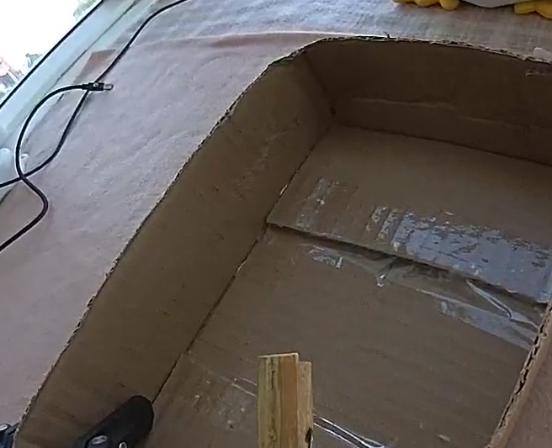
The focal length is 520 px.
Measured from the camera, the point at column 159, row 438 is 22.7 cm away.
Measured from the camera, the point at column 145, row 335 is 23.7 cm away.
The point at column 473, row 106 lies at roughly 24.1 cm from the camera.
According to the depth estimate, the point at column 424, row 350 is 20.4 cm from the camera.
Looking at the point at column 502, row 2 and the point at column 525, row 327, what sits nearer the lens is the point at column 525, row 327.
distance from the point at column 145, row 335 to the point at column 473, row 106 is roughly 19.4 cm
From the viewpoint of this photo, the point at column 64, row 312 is 31.8 cm away.
